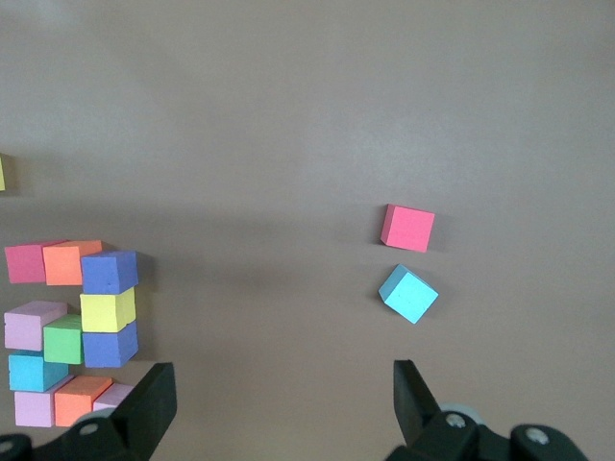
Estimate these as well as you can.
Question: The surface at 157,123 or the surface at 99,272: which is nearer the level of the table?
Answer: The surface at 157,123.

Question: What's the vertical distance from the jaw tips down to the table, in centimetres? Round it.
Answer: 45 centimeters.

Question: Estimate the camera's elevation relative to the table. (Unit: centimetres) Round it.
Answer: 60 centimeters.

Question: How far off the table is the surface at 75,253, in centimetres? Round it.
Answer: 6 centimeters.

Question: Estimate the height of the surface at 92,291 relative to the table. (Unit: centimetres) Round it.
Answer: 6 centimeters.

